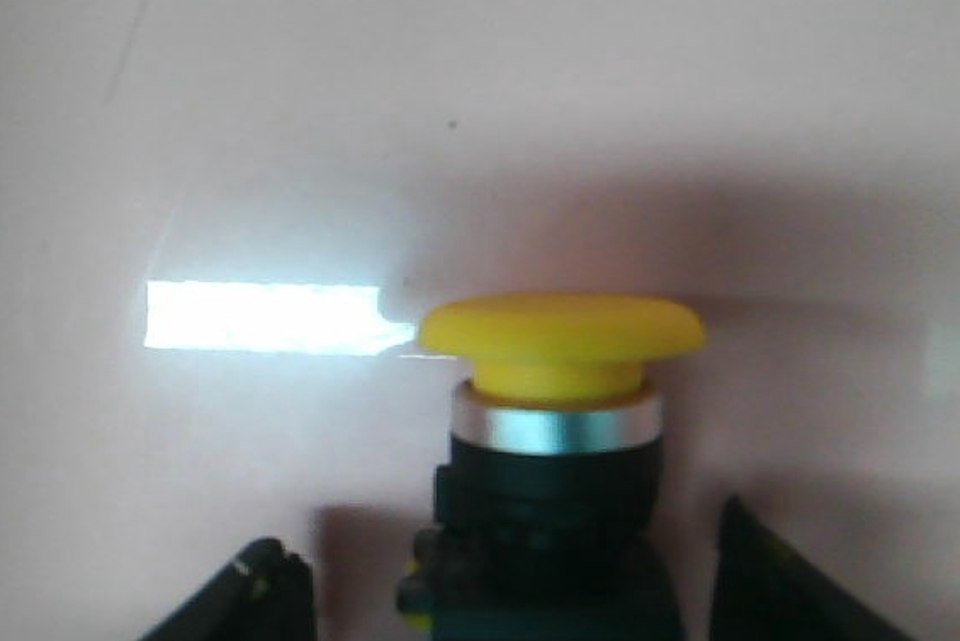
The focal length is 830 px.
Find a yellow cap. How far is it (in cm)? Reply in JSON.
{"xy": [541, 347], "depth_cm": 10.2}
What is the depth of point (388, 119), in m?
0.13
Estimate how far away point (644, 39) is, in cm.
13.3
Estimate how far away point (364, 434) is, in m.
0.14
